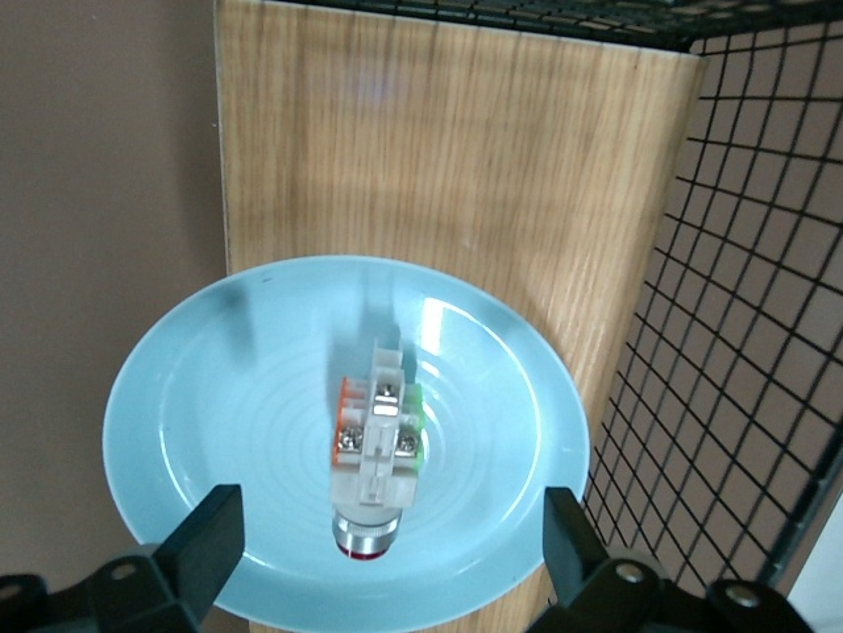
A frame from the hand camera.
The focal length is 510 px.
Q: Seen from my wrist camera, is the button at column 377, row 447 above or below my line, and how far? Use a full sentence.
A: In the eye-in-hand camera, the up/down gap between the gripper's aim and the button at column 377, row 447 is 2.0 centimeters up.
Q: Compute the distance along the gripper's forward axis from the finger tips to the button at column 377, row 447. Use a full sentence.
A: In the gripper's forward direction, the gap from the tips to the button at column 377, row 447 measures 0.8 centimeters.
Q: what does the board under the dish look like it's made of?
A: it looks like it's made of wood.
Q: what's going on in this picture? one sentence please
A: a small electrical part with screw terminals sits on a light blue plate on a wooden board, with black gripper fingers at the bottom and a black wire grid on the right.
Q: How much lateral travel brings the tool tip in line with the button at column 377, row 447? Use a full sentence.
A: The horizontal offset in the image from the tool tip to the button at column 377, row 447 is 0.6 centimeters left.
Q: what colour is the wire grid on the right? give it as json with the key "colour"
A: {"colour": "black"}
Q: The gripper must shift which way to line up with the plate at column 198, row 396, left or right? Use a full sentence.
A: Relative to my fingers, the plate at column 198, row 396 is on my left.
